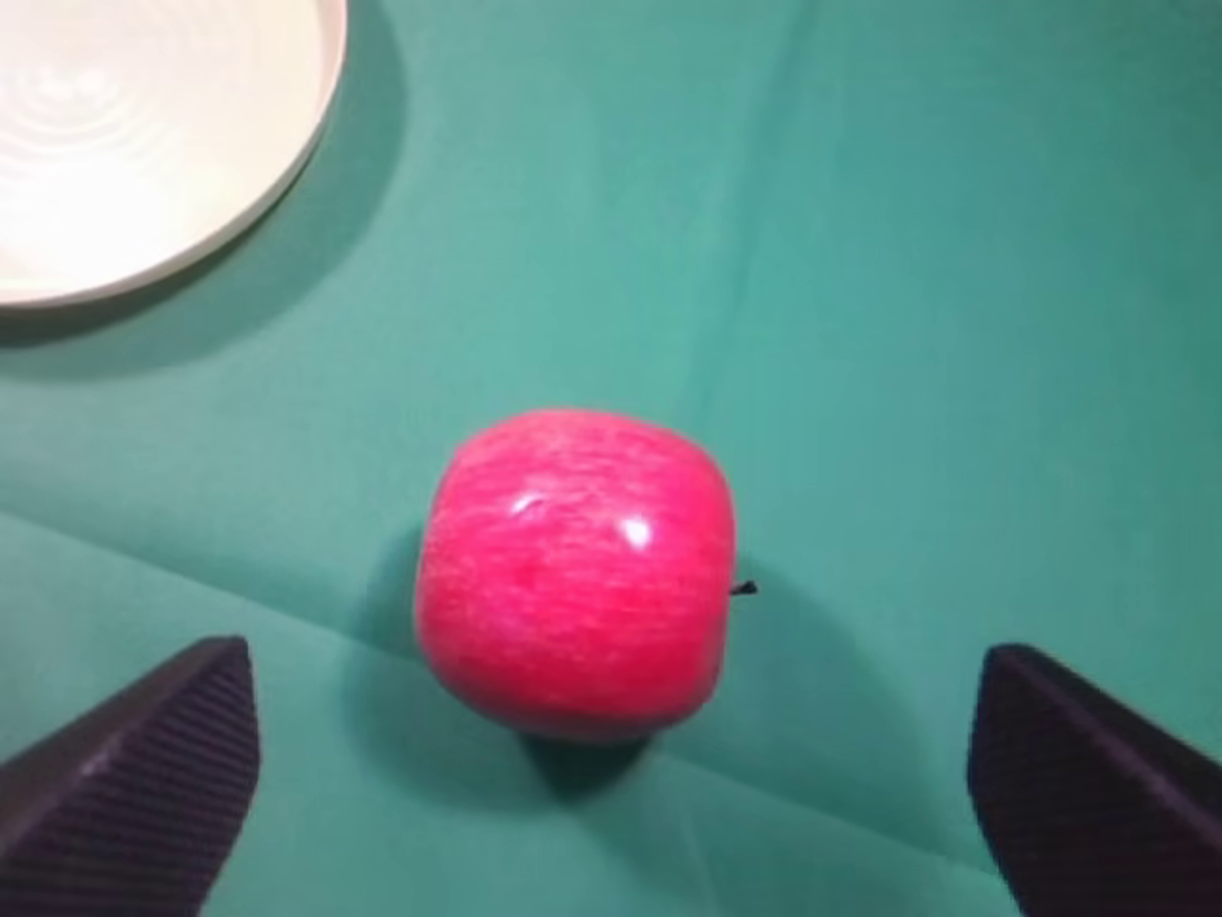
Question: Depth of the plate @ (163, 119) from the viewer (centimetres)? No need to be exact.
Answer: 30

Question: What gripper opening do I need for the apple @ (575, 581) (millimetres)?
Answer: 65

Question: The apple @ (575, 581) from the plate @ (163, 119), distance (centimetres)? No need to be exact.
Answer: 22

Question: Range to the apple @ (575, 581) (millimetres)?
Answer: 186

